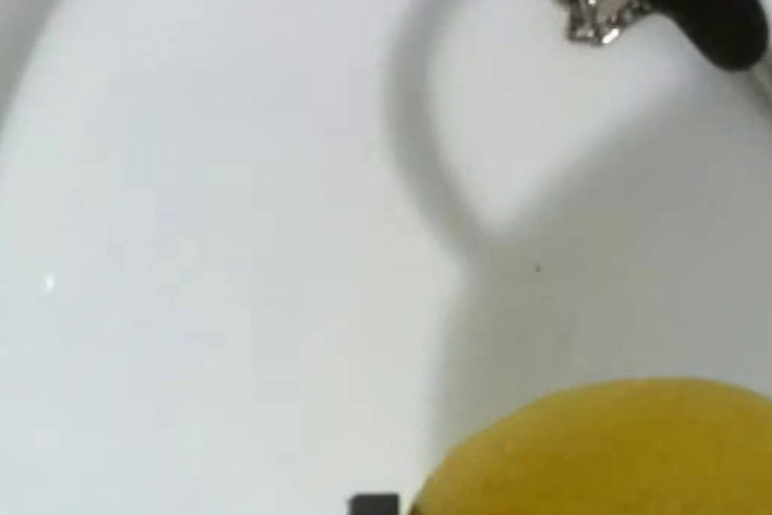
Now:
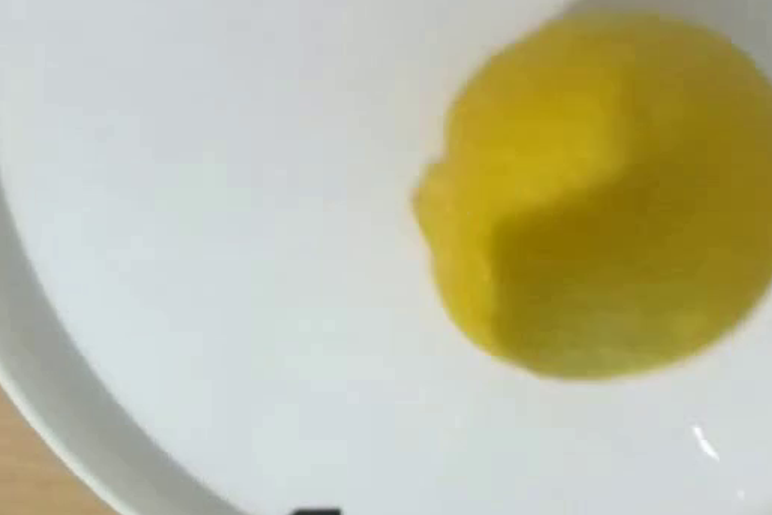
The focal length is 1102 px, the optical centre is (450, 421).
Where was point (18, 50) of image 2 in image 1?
[21, 330]
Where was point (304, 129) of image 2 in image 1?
[331, 432]
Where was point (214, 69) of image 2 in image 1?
[240, 364]
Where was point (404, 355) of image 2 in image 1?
out of view
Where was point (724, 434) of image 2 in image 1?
out of view
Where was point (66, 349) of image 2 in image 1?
out of view
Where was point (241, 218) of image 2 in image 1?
out of view
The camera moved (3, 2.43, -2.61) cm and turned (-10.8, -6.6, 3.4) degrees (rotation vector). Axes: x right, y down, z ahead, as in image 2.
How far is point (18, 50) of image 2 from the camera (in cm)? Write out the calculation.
Same point in image 1: (21, 330)
Lens distortion: small
With the camera's turn undone = (21, 330) rotated by (10.8, 6.6, -3.4) degrees = (140, 145)
Shift in x = 140 - 18 = 122 px
Pixels from centre = 140 - 450 = -310 px
Depth = (focal length × move right - pixels from centre × move ahead) / shift = (1102 × 3 - (-310) × (-2.61)) / 122 = (3306 - 809.1) / 122 = 2496.9 / 122 = 20.5 cm
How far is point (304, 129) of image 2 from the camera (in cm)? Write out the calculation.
Same point in image 1: (331, 432)
Lens distortion: small
With the camera's turn undone = (331, 432) rotated by (10.8, 6.6, -3.4) degrees = (452, 226)
Shift in x = 452 - 304 = 148 px
Pixels from centre = 452 - 450 = 2 px
Depth = (focal length × move right - pixels from centre × move ahead) / shift = (1102 × 3 - 2 × (-2.61)) / 148 = (3306 - (-5.22)) / 148 = 3311.22 / 148 = 22.4 cm
